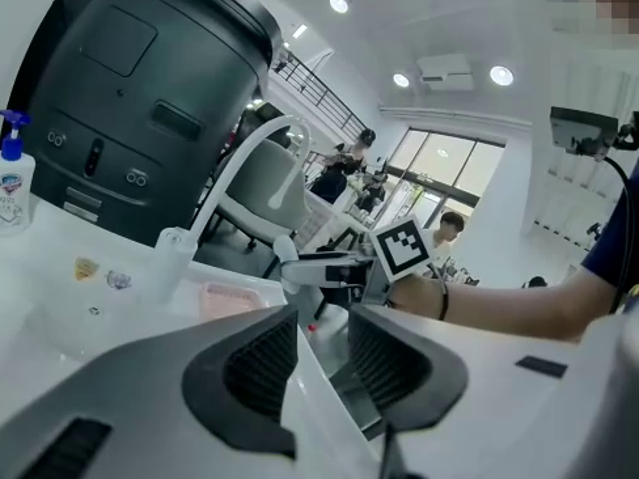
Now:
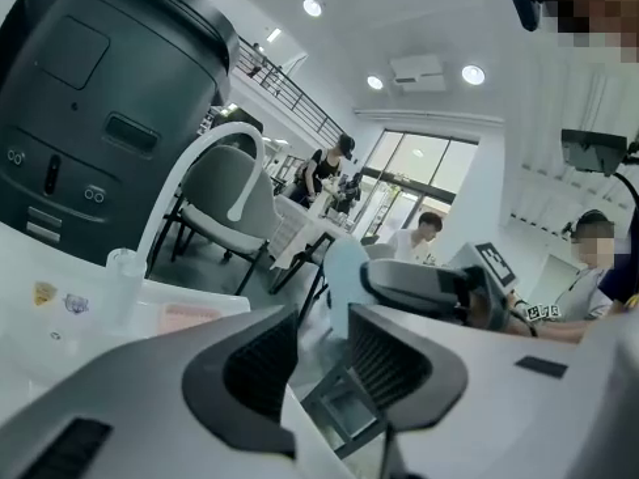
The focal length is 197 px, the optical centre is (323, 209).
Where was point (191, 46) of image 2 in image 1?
[236, 40]
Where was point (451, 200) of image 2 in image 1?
[474, 203]
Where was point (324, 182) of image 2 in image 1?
[349, 178]
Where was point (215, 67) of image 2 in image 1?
[258, 61]
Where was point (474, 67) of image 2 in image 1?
[503, 68]
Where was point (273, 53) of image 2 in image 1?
[298, 48]
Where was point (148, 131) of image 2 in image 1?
[193, 120]
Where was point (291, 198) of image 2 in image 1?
[315, 192]
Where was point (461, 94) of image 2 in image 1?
[488, 95]
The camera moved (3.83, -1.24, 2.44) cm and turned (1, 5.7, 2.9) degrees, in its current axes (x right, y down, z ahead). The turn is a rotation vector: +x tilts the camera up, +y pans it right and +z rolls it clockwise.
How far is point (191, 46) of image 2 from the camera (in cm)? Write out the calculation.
Match in image 1: (236, 40)
Lens distortion: too large to triangulate
Depth by eye ≈ 32.0 cm
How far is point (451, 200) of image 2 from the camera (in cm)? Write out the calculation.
Match in image 1: (474, 203)
Lens distortion: too large to triangulate
Depth by eye ≈ 422.7 cm
